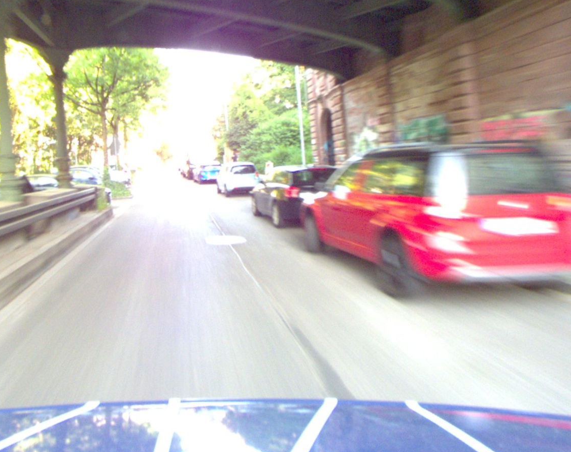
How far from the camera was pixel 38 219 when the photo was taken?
7.38 meters

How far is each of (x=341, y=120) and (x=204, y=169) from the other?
462 inches

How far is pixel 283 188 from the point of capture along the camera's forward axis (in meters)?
10.4

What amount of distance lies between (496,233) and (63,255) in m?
6.34

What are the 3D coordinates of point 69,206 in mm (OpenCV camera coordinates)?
(-4922, -389, 9743)

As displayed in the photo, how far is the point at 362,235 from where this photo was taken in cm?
597

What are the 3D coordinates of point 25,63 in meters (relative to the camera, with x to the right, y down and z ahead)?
(-14.50, -8.98, 22.45)

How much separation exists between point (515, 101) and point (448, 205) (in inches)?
291

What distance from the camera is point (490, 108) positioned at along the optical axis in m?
11.8

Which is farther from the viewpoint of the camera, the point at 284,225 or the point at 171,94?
the point at 171,94

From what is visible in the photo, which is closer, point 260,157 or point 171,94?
point 171,94

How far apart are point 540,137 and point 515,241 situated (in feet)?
21.4

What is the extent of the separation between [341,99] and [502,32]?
31.2 feet

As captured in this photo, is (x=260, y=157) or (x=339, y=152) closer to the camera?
(x=339, y=152)

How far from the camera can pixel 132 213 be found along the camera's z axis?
1549 cm

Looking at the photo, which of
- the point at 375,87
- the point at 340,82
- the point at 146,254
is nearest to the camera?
the point at 146,254

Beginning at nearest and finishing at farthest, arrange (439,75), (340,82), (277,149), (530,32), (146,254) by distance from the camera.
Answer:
1. (146,254)
2. (530,32)
3. (439,75)
4. (340,82)
5. (277,149)

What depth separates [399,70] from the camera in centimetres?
1549

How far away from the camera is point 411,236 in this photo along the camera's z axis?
5014 millimetres

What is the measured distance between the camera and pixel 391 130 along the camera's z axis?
1630cm

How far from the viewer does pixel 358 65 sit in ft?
67.0

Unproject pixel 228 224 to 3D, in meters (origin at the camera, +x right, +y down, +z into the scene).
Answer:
(-1.62, -0.04, 12.37)

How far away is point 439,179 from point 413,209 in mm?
414
